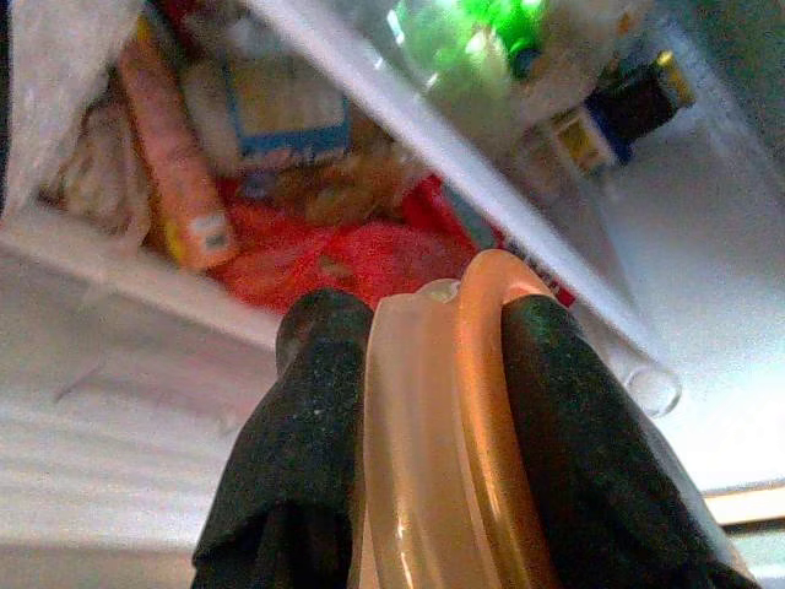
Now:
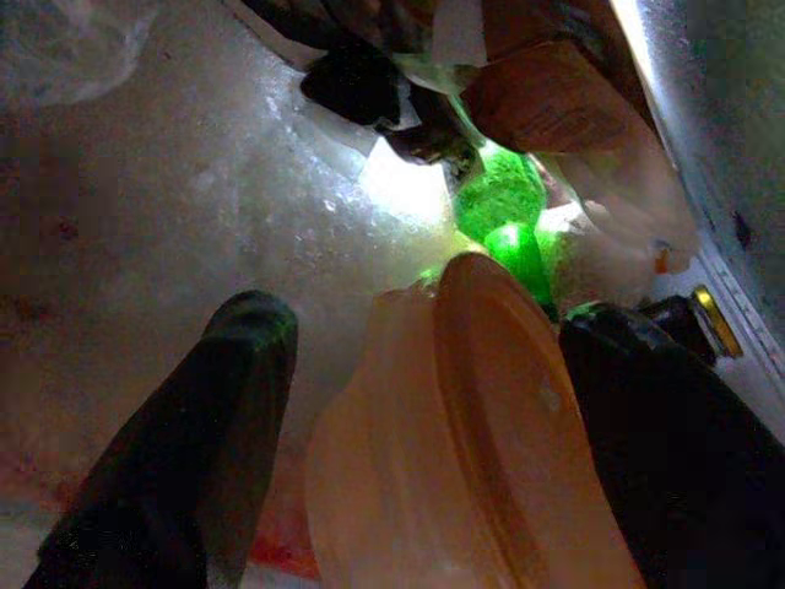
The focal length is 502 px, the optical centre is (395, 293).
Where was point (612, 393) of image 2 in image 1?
on the gripper
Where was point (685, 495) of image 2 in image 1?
on the gripper
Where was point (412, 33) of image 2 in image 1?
out of view
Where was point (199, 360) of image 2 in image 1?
on the gripper
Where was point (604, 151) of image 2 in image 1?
out of view
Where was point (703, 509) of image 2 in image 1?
on the gripper
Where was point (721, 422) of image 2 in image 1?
on the gripper
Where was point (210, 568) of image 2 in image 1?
on the gripper
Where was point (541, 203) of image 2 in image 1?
out of view
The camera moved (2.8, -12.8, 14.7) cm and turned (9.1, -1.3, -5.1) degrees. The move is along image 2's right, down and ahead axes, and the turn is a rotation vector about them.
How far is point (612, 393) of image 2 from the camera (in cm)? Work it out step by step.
Match in image 1: it moves with the camera, so can't triangulate
Depth ≈ 8.3 cm
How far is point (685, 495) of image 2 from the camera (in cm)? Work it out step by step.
Match in image 1: it moves with the camera, so can't triangulate
Depth ≈ 6.5 cm
